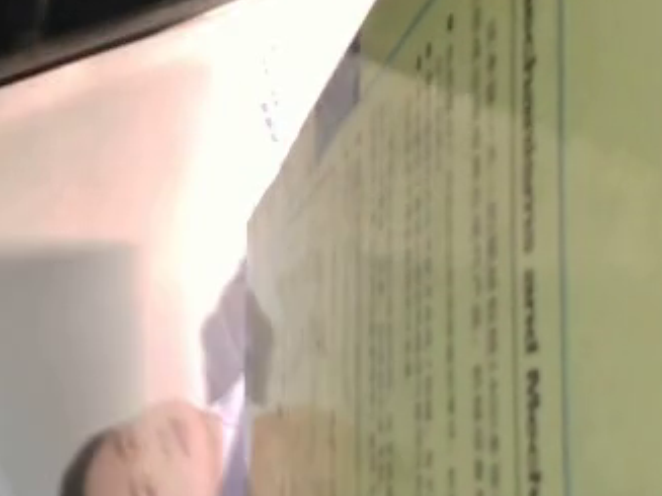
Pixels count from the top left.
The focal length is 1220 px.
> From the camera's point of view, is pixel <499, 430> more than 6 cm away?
Yes.
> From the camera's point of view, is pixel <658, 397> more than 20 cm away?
No.
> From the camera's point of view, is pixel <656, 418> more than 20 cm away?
No.
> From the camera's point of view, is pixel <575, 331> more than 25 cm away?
No.
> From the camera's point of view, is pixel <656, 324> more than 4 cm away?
Yes.
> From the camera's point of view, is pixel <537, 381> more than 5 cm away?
Yes.
